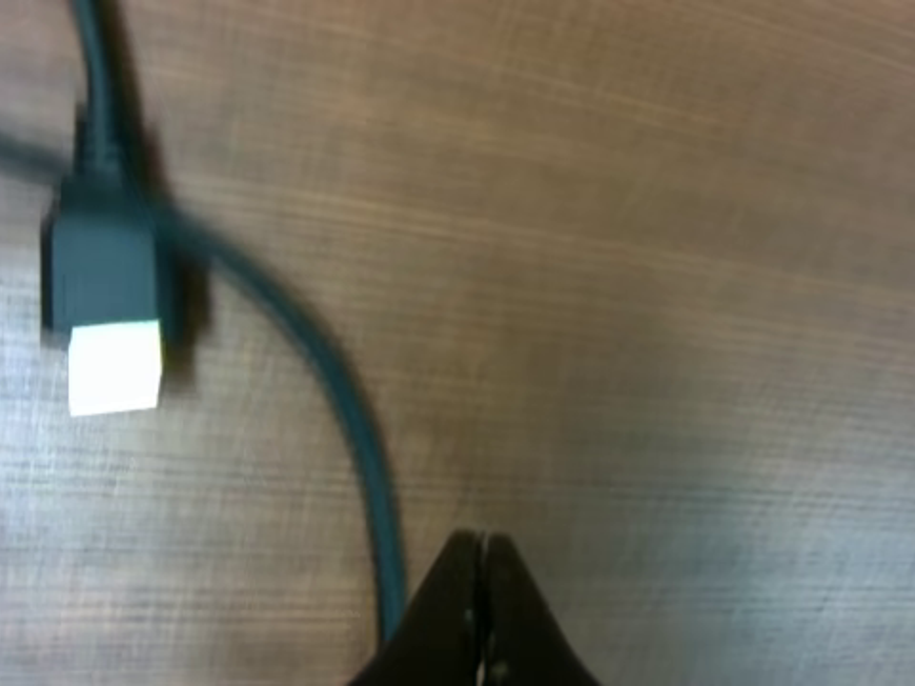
### Camera-to-plug range, in cm? Just the number.
10.5

### How long is it, the plug, in cm? Just the number.
4.2

